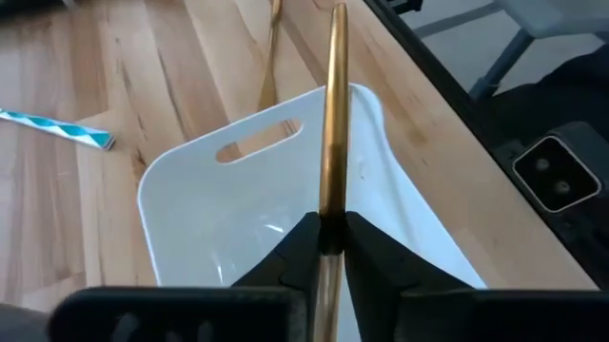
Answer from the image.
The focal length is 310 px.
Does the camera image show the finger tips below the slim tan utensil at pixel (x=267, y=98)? Yes.
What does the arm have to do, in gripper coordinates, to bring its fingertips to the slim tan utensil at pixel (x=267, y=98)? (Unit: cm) Left 4.5 cm, then up 2.5 cm, then forward 18.4 cm.
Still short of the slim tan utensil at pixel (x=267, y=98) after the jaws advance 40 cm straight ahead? No.
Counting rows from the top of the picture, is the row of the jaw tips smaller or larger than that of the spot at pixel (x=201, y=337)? Smaller.
